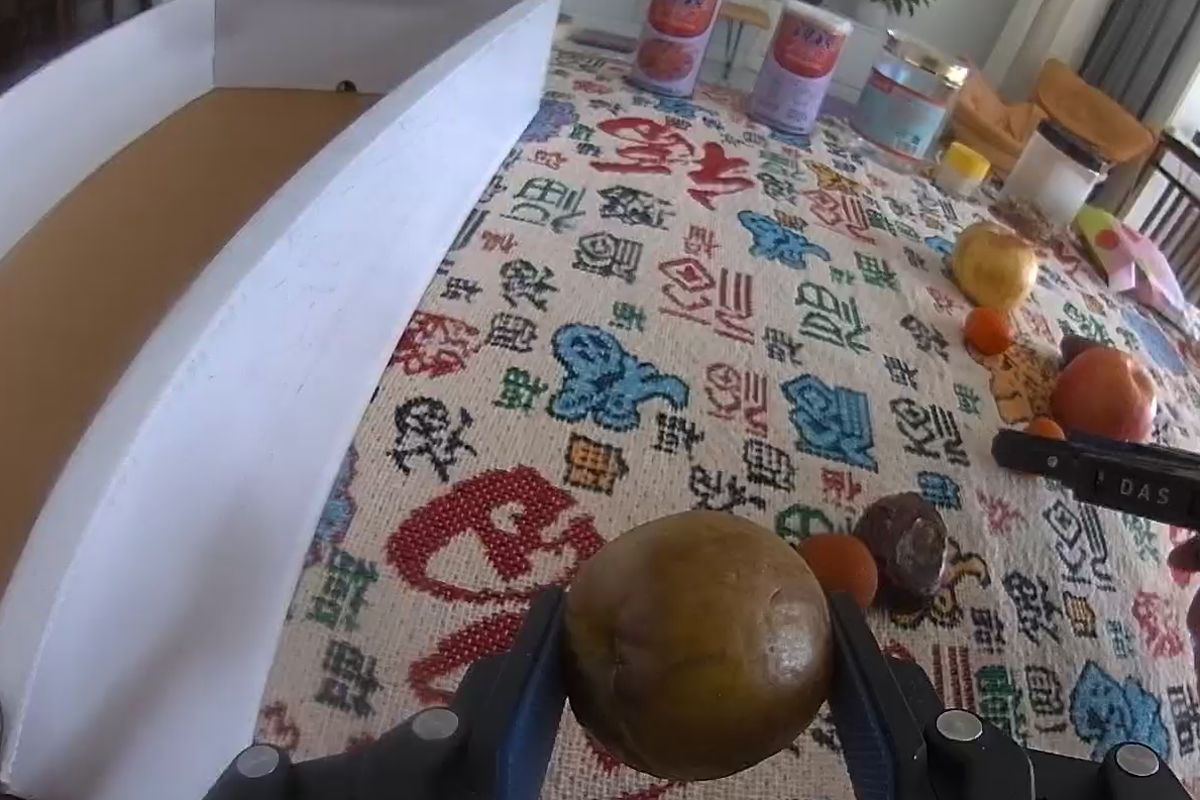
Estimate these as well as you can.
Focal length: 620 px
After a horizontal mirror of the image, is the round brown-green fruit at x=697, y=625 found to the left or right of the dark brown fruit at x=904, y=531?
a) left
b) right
b)
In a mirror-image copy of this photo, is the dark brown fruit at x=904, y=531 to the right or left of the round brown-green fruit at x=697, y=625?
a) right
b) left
b)
